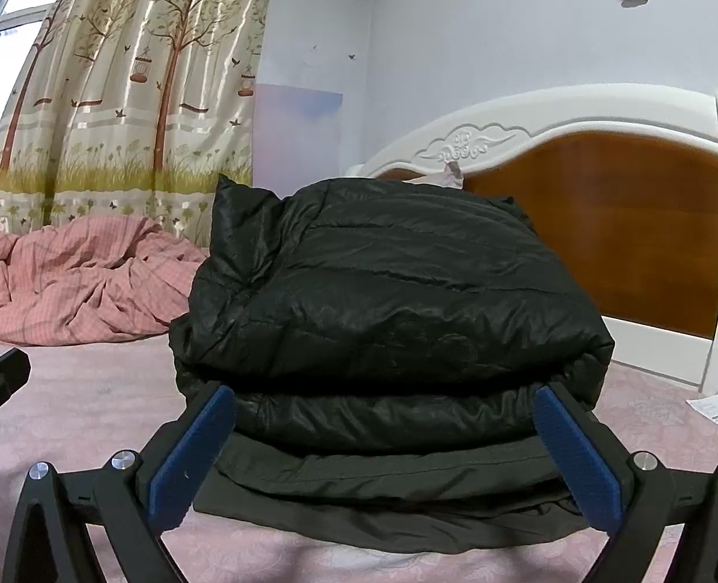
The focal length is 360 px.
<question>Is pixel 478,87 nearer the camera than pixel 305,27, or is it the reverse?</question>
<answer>Pixel 478,87</answer>
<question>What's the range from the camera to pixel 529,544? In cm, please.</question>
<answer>14.5 cm</answer>
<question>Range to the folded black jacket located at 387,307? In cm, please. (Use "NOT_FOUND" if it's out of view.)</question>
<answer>16.3 cm</answer>
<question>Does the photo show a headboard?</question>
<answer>Yes</answer>
